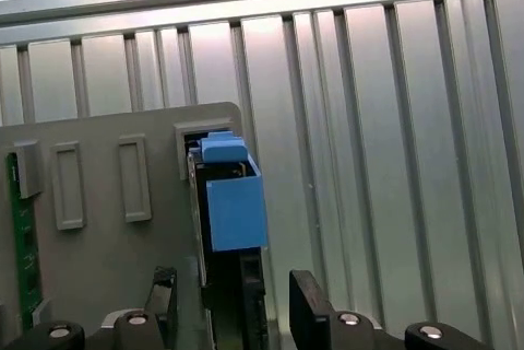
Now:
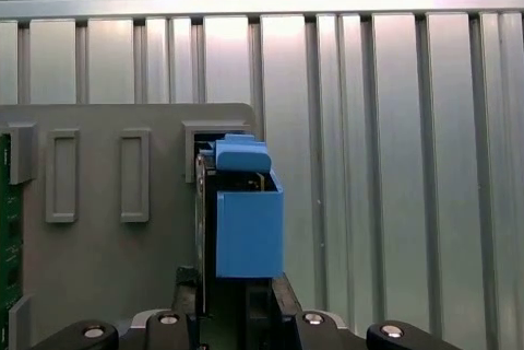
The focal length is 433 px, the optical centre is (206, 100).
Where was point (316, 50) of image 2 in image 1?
[295, 47]
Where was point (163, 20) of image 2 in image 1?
[151, 32]
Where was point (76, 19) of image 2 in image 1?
[71, 38]
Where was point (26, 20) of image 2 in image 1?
[24, 43]
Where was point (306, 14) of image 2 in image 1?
[283, 14]
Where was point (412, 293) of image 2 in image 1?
[404, 263]
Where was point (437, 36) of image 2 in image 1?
[406, 23]
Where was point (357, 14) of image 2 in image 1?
[330, 10]
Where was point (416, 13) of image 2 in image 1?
[385, 4]
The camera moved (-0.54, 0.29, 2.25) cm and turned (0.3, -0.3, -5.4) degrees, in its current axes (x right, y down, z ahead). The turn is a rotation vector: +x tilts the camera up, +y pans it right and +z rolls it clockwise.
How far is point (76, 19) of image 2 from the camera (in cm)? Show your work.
Same point in image 1: (71, 38)
Lens distortion: small
Corrected for the turn = (71, 38) rotated by (-0.3, 0.3, 5.4) degrees = (80, 28)
Shift in y = 28 − 19 = 9 px, too small to triangulate
Estimated depth ≈ 29.6 cm
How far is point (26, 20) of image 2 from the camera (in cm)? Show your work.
Same point in image 1: (24, 43)
Lens distortion: small
Corrected for the turn = (24, 43) rotated by (-0.3, 0.3, 5.4) degrees = (33, 29)
Shift in y = 29 − 20 = 9 px, too small to triangulate
Estimated depth ≈ 29.5 cm
